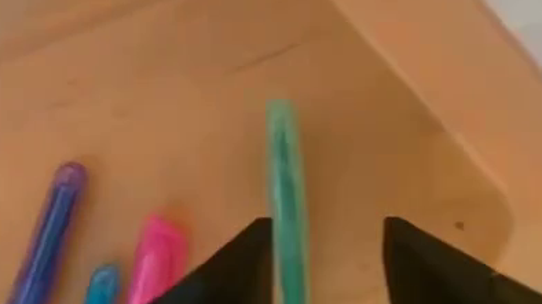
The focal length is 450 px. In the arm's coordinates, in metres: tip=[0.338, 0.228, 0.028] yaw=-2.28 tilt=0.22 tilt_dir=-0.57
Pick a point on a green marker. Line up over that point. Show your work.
Green marker: at (286, 222)
Going straight down, the gripper lands at: (326, 206)
Offset right in the image ≈ -0.013 m
Offset up in the image ≈ -0.005 m
Image right, in the arm's axes = (cos(yaw), sin(yaw)) = (cos(-2.28), sin(-2.28)) = (-0.651, -0.759)
Image up, in the arm's axes = (-sin(yaw), cos(yaw)) = (0.759, -0.651)
Move = offset right × image right + offset up × image up = -0.013 × (-0.651, -0.759) + (-0.005) × (0.759, -0.651) = (0.005, 0.013) m
Goal = tip + move = (0.338, 0.228) + (0.005, 0.013) = (0.343, 0.241) m
Distance to move = √(0.005² + 0.013²) = 0.014 m
Lined up before moving (within 0.02 m)? 0.014 < 0.02, so yes
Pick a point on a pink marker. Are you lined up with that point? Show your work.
Pink marker: at (156, 262)
Going straight down, the gripper lands at: (326, 206)
Offset right in the image ≈ -0.054 m
Offset up in the image ≈ -0.016 m
Image right, in the arm's axes = (cos(yaw), sin(yaw)) = (cos(-2.28), sin(-2.28)) = (-0.651, -0.759)
Image up, in the arm's axes = (-sin(yaw), cos(yaw)) = (0.759, -0.651)
Move = offset right × image right + offset up × image up = -0.054 × (-0.651, -0.759) + (-0.016) × (0.759, -0.651) = (0.023, 0.051) m
Goal = tip + move = (0.338, 0.228) + (0.023, 0.051) = (0.361, 0.279) m
Distance to move = √(0.023² + 0.051²) = 0.056 m
Lined up (within 0.02 m)? 0.056 ≥ 0.02, so no
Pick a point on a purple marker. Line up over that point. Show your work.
Purple marker: at (50, 240)
Going straight down, the gripper lands at: (326, 206)
Offset right in the image ≈ -0.091 m
Offset up in the image ≈ -0.011 m
Image right, in the arm's axes = (cos(yaw), sin(yaw)) = (cos(-2.28), sin(-2.28)) = (-0.651, -0.759)
Image up, in the arm's axes = (-sin(yaw), cos(yaw)) = (0.759, -0.651)
Move = offset right × image right + offset up × image up = -0.091 × (-0.651, -0.759) + (-0.011) × (0.759, -0.651) = (0.051, 0.076) m
Goal = tip + move = (0.338, 0.228) + (0.051, 0.076) = (0.389, 0.304) m
Distance to move = √(0.051² + 0.076²) = 0.092 m
Lined up before moving (within 0.02 m)? 0.092 ≥ 0.02, so no
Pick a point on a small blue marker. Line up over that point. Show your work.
Small blue marker: at (101, 293)
Going straight down, the gripper lands at: (326, 206)
Offset right in the image ≈ -0.077 m
Offset up in the image ≈ -0.030 m
Image right, in the arm's axes = (cos(yaw), sin(yaw)) = (cos(-2.28), sin(-2.28)) = (-0.651, -0.759)
Image up, in the arm's axes = (-sin(yaw), cos(yaw)) = (0.759, -0.651)
Move = offset right × image right + offset up × image up = -0.077 × (-0.651, -0.759) + (-0.030) × (0.759, -0.651) = (0.027, 0.078) m
Goal = tip + move = (0.338, 0.228) + (0.027, 0.078) = (0.365, 0.306) m
Distance to move = √(0.027² + 0.078²) = 0.083 m
Lined up before moving (within 0.02 m)? 0.083 ≥ 0.02, so no
